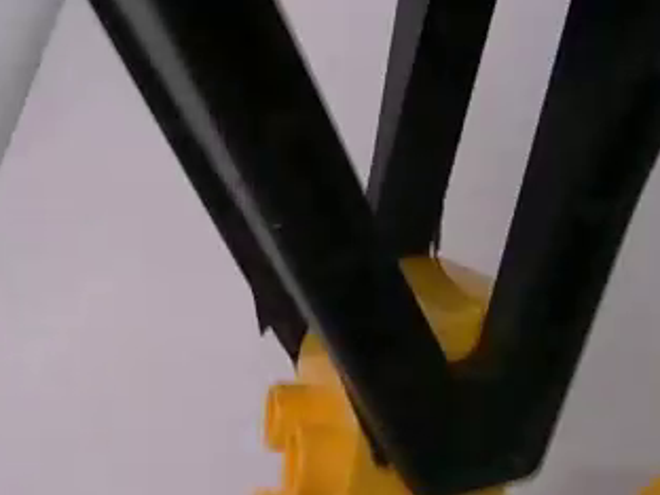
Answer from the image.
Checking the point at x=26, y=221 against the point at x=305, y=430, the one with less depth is the point at x=305, y=430.
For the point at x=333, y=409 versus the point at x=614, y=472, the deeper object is the point at x=614, y=472.
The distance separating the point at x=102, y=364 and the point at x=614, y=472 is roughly 0.234 m.
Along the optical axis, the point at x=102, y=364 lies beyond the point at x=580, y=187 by 0.305 m.
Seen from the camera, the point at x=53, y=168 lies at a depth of 0.476 m.
